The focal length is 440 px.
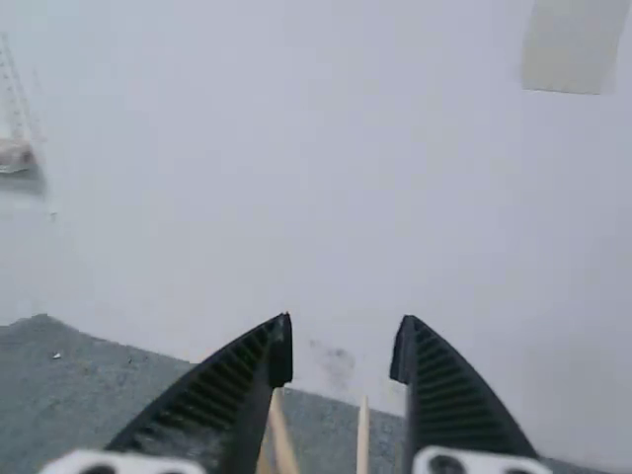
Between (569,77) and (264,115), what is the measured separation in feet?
0.78

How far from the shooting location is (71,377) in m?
0.51

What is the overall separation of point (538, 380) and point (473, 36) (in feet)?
0.96

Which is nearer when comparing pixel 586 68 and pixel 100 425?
pixel 586 68

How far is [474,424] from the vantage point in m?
0.08

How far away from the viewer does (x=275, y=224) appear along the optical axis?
438mm

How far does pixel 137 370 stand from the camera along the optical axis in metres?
0.52

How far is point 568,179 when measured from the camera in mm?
315

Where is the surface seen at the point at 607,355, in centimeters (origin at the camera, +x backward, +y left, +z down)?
(-36.1, -22.8, 9.6)

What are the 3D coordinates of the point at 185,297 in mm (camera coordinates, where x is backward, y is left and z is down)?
(-536, 169, 72)

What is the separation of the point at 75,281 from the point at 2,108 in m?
0.24

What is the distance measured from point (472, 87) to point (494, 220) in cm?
10.2

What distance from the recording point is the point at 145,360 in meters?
0.54

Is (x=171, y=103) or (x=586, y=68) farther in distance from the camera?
(x=171, y=103)

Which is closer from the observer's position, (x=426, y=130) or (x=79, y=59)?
(x=426, y=130)

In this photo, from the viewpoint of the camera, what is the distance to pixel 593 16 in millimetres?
271

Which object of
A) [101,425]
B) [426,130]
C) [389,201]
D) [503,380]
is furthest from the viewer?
[101,425]

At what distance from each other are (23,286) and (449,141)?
0.66 meters

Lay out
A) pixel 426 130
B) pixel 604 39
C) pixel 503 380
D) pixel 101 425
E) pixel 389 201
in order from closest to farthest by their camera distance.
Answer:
pixel 604 39 → pixel 426 130 → pixel 389 201 → pixel 503 380 → pixel 101 425

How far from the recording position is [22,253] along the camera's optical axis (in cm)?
63.5

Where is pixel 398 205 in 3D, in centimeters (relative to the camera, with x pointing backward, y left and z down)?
(-37.7, -6.1, -2.7)

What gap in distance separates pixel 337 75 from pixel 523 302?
23.8 cm

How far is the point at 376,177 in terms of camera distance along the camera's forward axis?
37.4cm
